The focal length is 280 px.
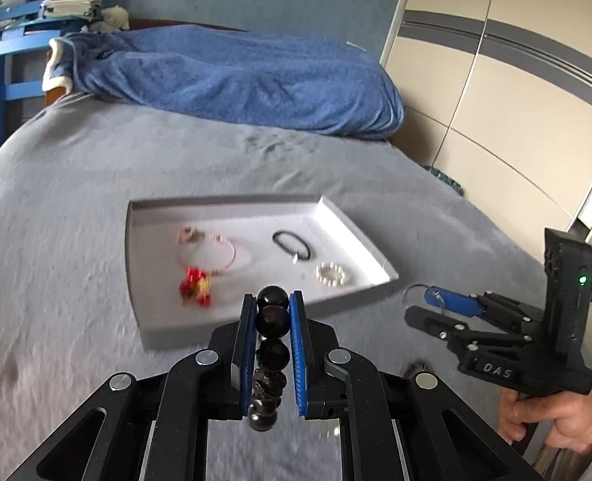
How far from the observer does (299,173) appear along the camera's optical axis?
0.604m

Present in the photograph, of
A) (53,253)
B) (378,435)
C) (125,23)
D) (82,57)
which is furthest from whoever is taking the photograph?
(125,23)

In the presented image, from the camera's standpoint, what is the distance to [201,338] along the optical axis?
8.65 inches

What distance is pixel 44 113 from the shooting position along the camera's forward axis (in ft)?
1.451

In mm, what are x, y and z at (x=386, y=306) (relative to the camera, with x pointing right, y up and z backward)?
(115, -83, -338)

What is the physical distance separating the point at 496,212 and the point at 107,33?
6.535 feet

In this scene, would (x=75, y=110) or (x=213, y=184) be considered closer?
(x=213, y=184)

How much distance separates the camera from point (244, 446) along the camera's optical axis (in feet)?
0.548

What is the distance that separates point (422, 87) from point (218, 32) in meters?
1.298

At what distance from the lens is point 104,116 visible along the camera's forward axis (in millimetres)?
596

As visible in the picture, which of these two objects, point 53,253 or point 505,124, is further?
point 505,124

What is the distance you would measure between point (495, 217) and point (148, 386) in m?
1.550

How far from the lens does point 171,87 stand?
0.779 m

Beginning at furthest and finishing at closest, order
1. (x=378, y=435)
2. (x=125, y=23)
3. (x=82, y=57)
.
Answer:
(x=125, y=23)
(x=82, y=57)
(x=378, y=435)

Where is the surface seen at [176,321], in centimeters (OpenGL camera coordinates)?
(-10.7, -7.4, -23.5)

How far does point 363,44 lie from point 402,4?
20.01 inches

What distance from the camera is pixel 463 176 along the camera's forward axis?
135.3cm

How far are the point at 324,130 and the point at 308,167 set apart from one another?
0.418 m

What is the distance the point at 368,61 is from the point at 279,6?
811mm

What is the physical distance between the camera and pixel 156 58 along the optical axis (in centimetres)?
74.5

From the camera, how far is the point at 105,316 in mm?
212

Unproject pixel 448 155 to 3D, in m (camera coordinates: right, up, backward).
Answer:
(0.890, 0.481, -1.427)

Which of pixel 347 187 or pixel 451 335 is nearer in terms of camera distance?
pixel 451 335
